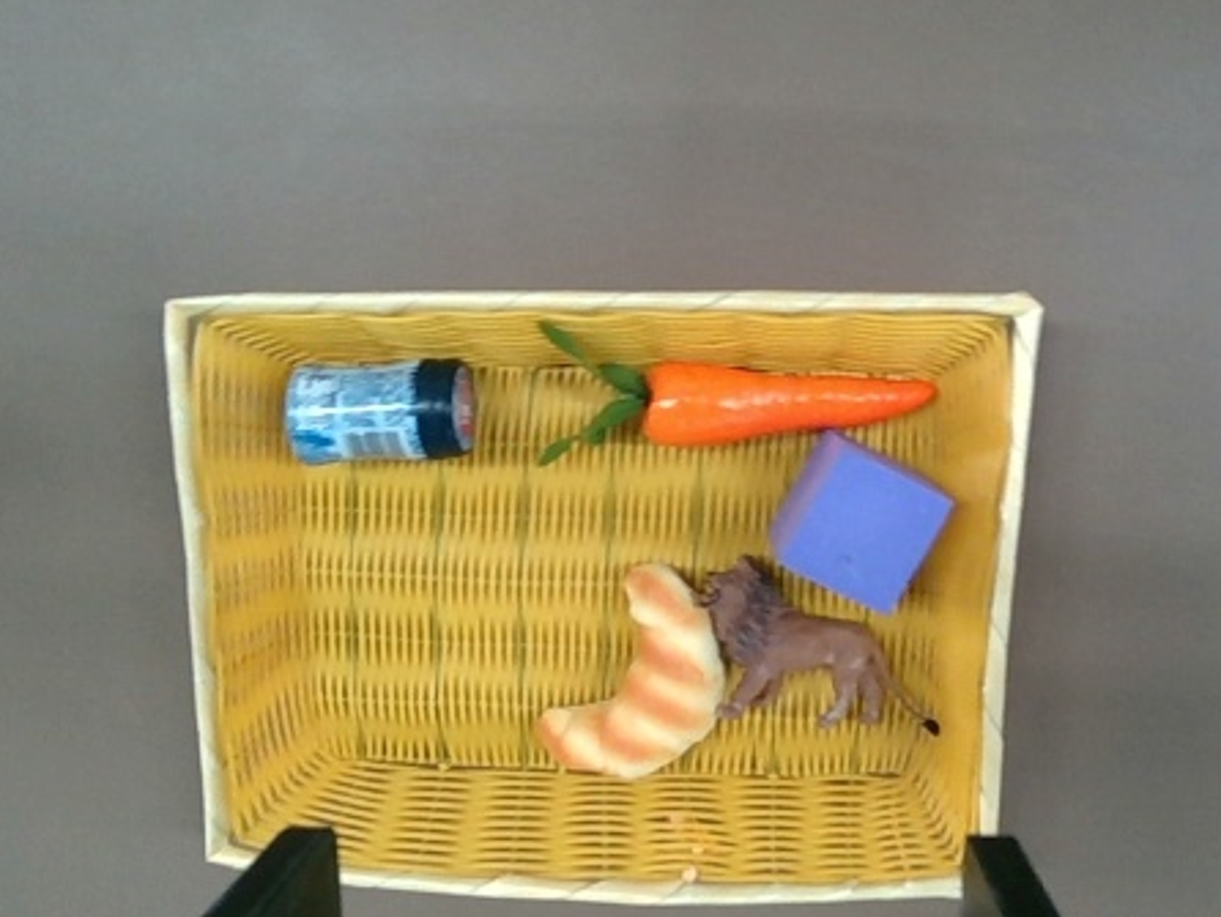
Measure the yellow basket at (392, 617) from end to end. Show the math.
Real size: about 38.1 cm
Endpoints: (190, 598), (1008, 598)
Size in pixels = 1008 - 190 = 818 px
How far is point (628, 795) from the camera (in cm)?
55.7
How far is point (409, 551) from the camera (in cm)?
54.9
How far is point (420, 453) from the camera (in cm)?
49.6
